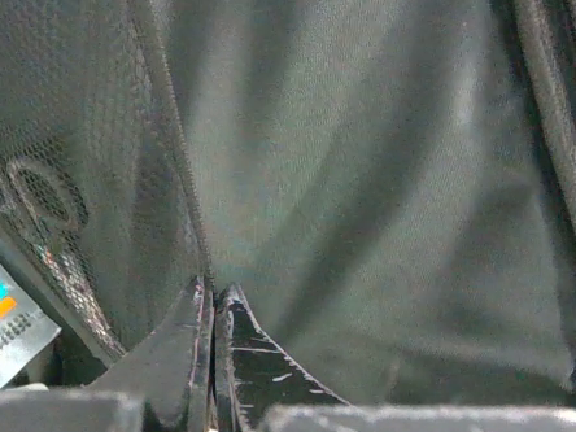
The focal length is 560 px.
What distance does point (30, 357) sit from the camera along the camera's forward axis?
0.273 meters

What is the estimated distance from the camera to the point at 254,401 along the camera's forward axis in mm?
82

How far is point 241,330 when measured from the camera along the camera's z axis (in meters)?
0.113

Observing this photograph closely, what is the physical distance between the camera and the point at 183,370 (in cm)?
8.8

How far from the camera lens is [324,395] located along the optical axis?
7.7 centimetres

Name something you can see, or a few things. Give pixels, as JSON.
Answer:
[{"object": "mesh pocket", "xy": [1, 107]}]
